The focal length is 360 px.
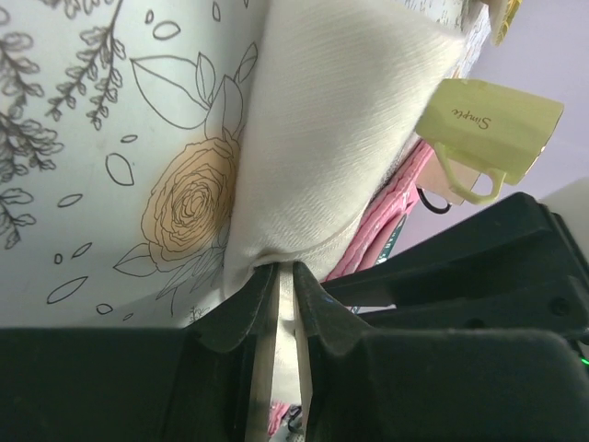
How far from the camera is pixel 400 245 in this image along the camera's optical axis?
0.822 meters

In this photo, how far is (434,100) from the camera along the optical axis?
349 mm

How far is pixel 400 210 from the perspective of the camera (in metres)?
0.508

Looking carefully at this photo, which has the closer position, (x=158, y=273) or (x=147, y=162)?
(x=147, y=162)

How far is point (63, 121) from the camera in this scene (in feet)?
0.192

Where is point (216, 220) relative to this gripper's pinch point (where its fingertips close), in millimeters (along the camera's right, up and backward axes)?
(-21, 19, 33)

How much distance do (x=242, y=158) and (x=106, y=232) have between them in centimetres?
4.6

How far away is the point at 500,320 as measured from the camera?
0.502 feet

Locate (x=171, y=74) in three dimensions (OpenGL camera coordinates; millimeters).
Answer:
(-24, 31, -73)

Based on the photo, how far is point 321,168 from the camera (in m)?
0.104

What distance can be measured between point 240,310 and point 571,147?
813 mm

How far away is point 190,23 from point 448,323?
154mm

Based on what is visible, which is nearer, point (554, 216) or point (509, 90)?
point (554, 216)

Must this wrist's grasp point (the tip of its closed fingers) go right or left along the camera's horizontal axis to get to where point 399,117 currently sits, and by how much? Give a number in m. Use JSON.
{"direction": "right", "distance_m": 0.031}

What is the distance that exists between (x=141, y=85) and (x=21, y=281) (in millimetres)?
43

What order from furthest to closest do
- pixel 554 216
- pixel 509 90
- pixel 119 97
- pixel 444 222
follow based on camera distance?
pixel 444 222 > pixel 509 90 > pixel 554 216 > pixel 119 97

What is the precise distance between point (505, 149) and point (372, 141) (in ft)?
0.936

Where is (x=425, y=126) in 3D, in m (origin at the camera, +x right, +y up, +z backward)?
(0.139, 0.098, -0.362)

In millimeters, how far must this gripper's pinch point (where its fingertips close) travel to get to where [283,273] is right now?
10

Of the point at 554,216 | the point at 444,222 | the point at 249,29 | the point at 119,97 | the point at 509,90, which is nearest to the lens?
the point at 119,97

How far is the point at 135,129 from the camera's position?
0.237 feet

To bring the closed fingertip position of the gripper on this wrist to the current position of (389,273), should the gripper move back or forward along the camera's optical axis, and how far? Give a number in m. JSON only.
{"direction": "forward", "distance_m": 0.029}

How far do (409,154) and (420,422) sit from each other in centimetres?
44.5

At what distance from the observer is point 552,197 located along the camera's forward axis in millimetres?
179

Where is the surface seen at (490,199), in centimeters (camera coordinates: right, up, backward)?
(18.8, 2.3, -33.3)

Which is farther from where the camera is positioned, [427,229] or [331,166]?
[427,229]

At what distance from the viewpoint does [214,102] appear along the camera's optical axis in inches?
3.51
